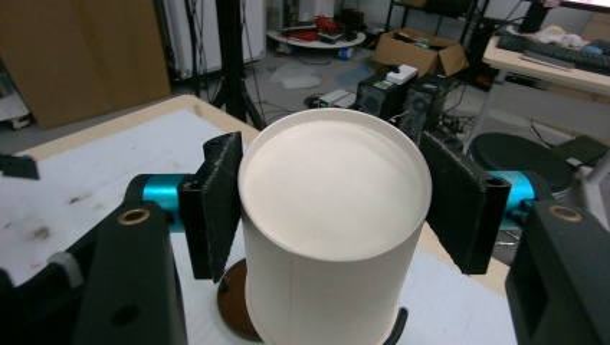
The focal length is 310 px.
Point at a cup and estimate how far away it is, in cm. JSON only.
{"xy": [331, 173], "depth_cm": 9.3}
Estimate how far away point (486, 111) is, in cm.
158.2
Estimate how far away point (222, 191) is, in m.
0.09
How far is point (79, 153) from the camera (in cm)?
55.7
